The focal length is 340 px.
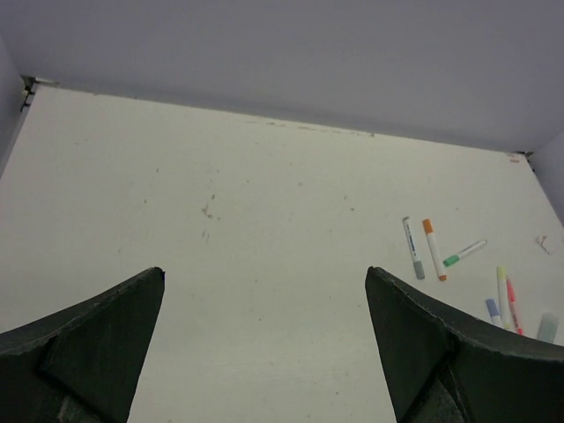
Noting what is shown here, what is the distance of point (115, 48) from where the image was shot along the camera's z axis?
0.57 meters

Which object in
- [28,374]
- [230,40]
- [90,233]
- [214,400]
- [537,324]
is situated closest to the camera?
[28,374]

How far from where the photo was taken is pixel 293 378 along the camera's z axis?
466 millimetres

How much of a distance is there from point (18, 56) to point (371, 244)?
26.87 inches

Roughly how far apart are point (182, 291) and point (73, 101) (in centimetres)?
40.0

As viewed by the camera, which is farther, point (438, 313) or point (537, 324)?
point (537, 324)

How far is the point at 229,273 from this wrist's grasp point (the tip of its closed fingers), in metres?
0.38

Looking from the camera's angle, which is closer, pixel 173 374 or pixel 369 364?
pixel 173 374

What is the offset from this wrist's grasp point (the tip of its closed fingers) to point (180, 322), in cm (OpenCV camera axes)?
(-13.7, 12.2, 31.6)

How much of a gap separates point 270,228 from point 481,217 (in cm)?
46.8

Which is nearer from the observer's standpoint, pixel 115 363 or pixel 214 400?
pixel 115 363

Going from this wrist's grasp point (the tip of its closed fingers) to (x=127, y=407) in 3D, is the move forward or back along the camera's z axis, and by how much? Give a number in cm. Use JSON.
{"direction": "back", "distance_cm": 3.6}

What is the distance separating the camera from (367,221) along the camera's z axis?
2.091ft

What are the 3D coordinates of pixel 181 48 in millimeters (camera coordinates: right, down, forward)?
(-180, -284, 582)

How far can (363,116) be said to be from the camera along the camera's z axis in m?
0.76

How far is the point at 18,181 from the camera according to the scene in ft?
1.65

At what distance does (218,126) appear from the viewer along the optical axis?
0.66 meters

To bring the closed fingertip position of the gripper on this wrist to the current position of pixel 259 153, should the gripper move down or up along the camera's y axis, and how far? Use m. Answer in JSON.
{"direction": "up", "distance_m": 0.139}

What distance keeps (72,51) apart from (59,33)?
0.106ft

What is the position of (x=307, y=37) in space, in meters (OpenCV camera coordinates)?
(0.035, -0.303, 0.585)

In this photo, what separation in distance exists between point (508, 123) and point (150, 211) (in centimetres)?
82.4

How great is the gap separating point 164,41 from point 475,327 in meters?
0.63

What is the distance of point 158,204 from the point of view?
54.3cm

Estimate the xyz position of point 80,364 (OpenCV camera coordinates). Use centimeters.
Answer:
(-5.1, 3.7, 8.4)

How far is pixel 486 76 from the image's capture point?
2.254ft

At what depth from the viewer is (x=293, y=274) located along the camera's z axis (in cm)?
54.4

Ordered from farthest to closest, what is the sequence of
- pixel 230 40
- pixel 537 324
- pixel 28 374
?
pixel 537 324, pixel 230 40, pixel 28 374
